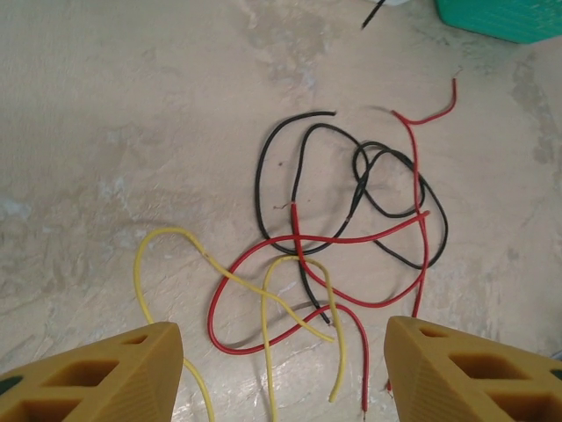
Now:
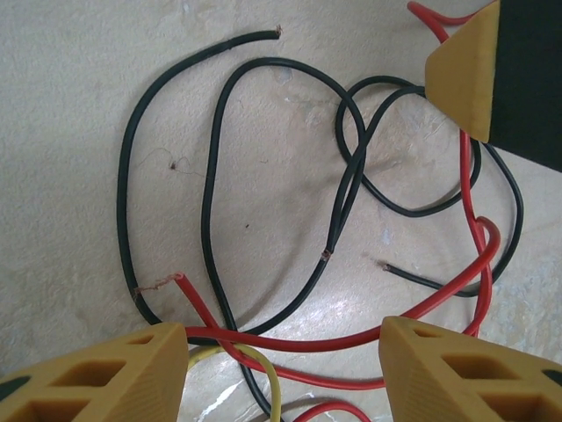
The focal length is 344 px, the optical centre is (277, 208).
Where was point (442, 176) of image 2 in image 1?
[404, 199]
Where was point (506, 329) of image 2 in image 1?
[438, 297]
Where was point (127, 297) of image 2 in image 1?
[254, 221]
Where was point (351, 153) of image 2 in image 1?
[360, 176]
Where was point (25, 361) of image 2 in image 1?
[210, 238]
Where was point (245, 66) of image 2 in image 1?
[315, 125]
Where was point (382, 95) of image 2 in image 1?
[375, 151]
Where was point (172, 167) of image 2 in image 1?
[280, 164]
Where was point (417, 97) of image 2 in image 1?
[392, 155]
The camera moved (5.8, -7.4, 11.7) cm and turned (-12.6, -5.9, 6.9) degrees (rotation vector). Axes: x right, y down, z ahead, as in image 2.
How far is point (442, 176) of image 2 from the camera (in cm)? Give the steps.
Match in image 1: (404, 199)
Lens distortion: small
Without the rotation = (404, 199) rotated by (12.6, 5.9, -6.9) degrees = (445, 100)
Shift in y = 100 - 176 = -76 px
Pixels from centre = 100 - 208 = -108 px
Depth = (focal length · move down - pixels from centre · move ahead) / shift = (344 · (-7.4) - (-108) · 11.7) / (-76) = (-2545.6 - (-1263.6)) / (-76) = -1282 / (-76) = 16.9 cm
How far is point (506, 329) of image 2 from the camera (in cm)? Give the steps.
Match in image 1: (438, 297)
Lens distortion: small
Without the rotation = (438, 297) rotated by (12.6, 5.9, -6.9) degrees = (484, 200)
Shift in y = 200 - 329 = -129 px
Pixels from centre = 200 - 208 = -8 px
Depth = (focal length · move down - pixels from centre · move ahead) / shift = (344 · (-7.4) - (-8) · 11.7) / (-129) = (-2545.6 - (-93.6)) / (-129) = -2452 / (-129) = 19.0 cm
